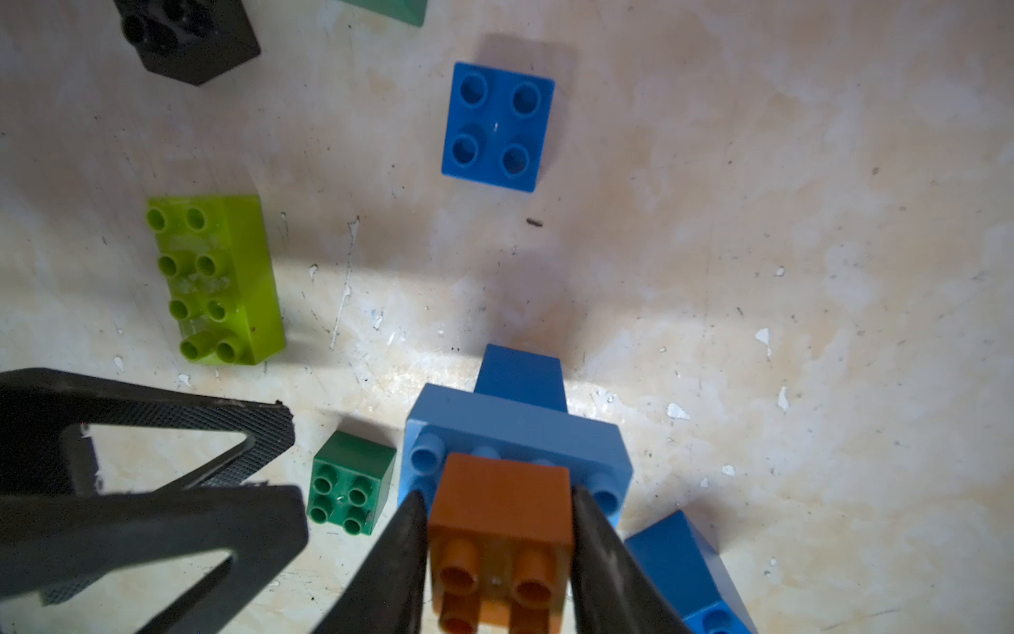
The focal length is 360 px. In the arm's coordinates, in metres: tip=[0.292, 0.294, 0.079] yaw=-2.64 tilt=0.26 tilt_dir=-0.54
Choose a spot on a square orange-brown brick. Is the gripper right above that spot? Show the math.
Square orange-brown brick: pixel (501, 522)
Spot straight below the gripper: (498, 507)
Error right in the picture ≈ 0.003 m
Error up in the picture ≈ 0.011 m (measured parallel to the ground, though from here the point appears below the landing spot)
Picture right, in the arm's axes = (cos(yaw), sin(yaw)) = (cos(-2.64), sin(-2.64)) = (-0.877, -0.481)
Picture up, in the arm's axes = (-sin(yaw), cos(yaw)) = (0.481, -0.877)
Move = error right × picture right + error up × picture up = 0.003 × (-0.877, -0.481) + 0.011 × (0.481, -0.877) = (0.003, -0.011) m
Goal = tip + move = (0.292, 0.294) + (0.003, -0.011) = (0.295, 0.283) m
Distance to move = √(0.003² + (-0.011)²) = 0.011 m
Lined up (within 0.02 m)? 0.011 < 0.02, so yes
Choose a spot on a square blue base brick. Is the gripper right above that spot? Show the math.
Square blue base brick: pixel (498, 111)
Spot straight below the gripper: (498, 507)
Error right in the picture ≈ -0.006 m
Error up in the picture ≈ 0.100 m
Picture right, in the arm's axes = (cos(yaw), sin(yaw)) = (cos(-2.64), sin(-2.64)) = (-0.877, -0.481)
Picture up, in the arm's axes = (-sin(yaw), cos(yaw)) = (0.481, -0.877)
Move = error right × picture right + error up × picture up = -0.006 × (-0.877, -0.481) + 0.100 × (0.481, -0.877) = (0.053, -0.085) m
Goal = tip + move = (0.292, 0.294) + (0.053, -0.085) = (0.345, 0.209) m
Distance to move = √(0.053² + (-0.085)²) = 0.100 m
Lined up (within 0.02 m)? 0.100 ≥ 0.02, so no
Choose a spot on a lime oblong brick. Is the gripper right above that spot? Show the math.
Lime oblong brick: pixel (209, 232)
Spot straight below the gripper: (498, 507)
Error right in the picture ≈ -0.114 m
Error up in the picture ≈ 0.065 m
Picture right, in the arm's axes = (cos(yaw), sin(yaw)) = (cos(-2.64), sin(-2.64)) = (-0.877, -0.481)
Picture up, in the arm's axes = (-sin(yaw), cos(yaw)) = (0.481, -0.877)
Move = error right × picture right + error up × picture up = -0.114 × (-0.877, -0.481) + 0.065 × (0.481, -0.877) = (0.131, -0.002) m
Goal = tip + move = (0.292, 0.294) + (0.131, -0.002) = (0.423, 0.292) m
Distance to move = √(0.131² + (-0.002)²) = 0.131 m
Lined up (within 0.02 m)? 0.131 ≥ 0.02, so no
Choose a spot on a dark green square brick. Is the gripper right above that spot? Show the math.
Dark green square brick: pixel (354, 463)
Spot straight below the gripper: (498, 507)
Error right in the picture ≈ -0.071 m
Error up in the picture ≈ -0.030 m (measured parallel to the ground, though from here the point appears above the landing spot)
Picture right, in the arm's axes = (cos(yaw), sin(yaw)) = (cos(-2.64), sin(-2.64)) = (-0.877, -0.481)
Picture up, in the arm's axes = (-sin(yaw), cos(yaw)) = (0.481, -0.877)
Move = error right × picture right + error up × picture up = -0.071 × (-0.877, -0.481) + (-0.030) × (0.481, -0.877) = (0.048, 0.060) m
Goal = tip + move = (0.292, 0.294) + (0.048, 0.060) = (0.340, 0.354) m
Distance to move = √(0.048² + 0.060²) = 0.077 m
Lined up (within 0.02 m)? 0.077 ≥ 0.02, so no
